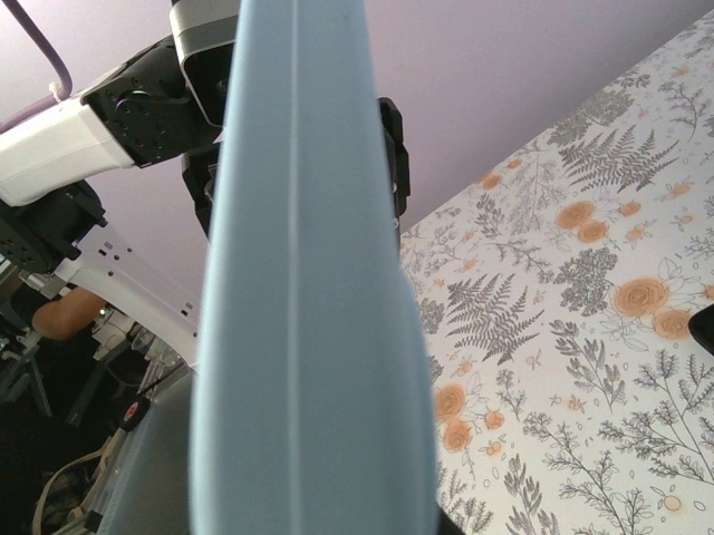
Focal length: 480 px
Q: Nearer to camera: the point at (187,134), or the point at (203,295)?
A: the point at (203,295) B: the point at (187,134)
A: B
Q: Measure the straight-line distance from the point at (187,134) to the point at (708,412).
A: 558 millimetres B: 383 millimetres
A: B
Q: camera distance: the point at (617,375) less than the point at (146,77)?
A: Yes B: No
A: B
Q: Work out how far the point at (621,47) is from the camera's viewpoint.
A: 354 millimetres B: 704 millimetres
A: B
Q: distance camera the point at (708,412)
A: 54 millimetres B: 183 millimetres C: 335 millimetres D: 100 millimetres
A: C
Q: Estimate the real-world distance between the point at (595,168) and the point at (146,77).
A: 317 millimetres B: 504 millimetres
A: B
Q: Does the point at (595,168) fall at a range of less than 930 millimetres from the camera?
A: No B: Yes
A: B
